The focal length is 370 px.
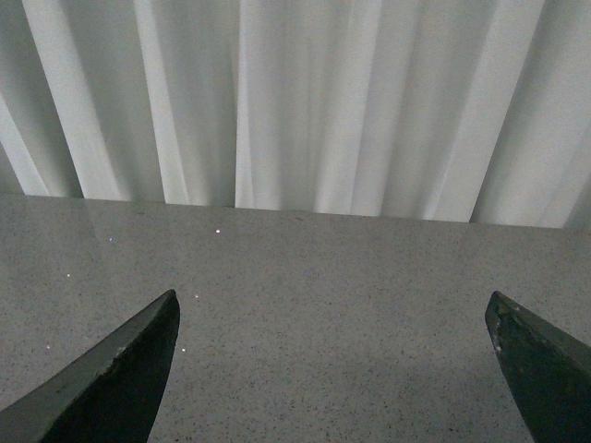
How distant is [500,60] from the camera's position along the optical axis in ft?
1.697

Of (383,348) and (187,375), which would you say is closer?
(187,375)

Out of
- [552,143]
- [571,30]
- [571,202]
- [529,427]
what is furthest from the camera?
[571,202]

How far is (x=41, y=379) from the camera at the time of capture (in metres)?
0.375

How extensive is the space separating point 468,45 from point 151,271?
1.841 ft

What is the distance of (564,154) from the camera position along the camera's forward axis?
1.922 ft

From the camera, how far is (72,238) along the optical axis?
596 mm

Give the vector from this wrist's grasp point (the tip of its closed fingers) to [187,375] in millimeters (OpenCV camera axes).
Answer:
(-122, 135, 285)

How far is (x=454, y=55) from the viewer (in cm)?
53.6

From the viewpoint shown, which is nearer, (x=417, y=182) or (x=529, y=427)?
(x=529, y=427)

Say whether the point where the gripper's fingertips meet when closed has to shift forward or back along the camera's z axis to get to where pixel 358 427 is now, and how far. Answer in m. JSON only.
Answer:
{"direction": "forward", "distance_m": 0.242}

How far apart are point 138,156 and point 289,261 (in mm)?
350

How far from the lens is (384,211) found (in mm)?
693

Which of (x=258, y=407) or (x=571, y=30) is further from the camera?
(x=571, y=30)

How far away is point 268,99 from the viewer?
1.867ft

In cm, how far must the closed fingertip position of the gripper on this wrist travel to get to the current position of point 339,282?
42.7

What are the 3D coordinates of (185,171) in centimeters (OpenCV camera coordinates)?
(-19.1, -9.7, 63.9)

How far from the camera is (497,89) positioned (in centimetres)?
54.0

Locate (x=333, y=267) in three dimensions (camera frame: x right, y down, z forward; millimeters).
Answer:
(58, 60, 553)

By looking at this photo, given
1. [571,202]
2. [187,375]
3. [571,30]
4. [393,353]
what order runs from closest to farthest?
[187,375] < [393,353] < [571,30] < [571,202]

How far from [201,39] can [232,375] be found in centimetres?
47.0

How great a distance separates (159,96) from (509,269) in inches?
23.63

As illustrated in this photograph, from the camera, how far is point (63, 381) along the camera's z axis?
6.5 cm

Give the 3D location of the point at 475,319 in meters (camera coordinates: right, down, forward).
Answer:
(0.230, 0.119, 0.468)

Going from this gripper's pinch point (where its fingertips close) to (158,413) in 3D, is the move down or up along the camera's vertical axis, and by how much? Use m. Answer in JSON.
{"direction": "down", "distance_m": 0.157}

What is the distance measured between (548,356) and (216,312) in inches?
16.70

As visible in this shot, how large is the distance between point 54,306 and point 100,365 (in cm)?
48.5
